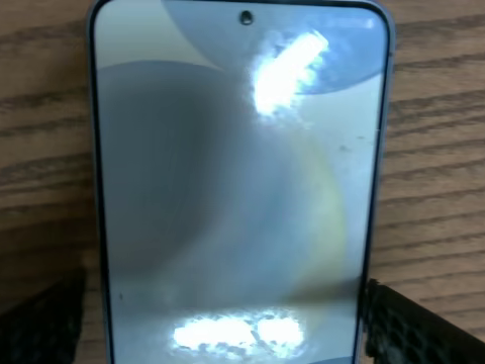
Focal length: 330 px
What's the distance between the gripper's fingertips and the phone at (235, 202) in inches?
1.2

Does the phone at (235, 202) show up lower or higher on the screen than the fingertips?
higher

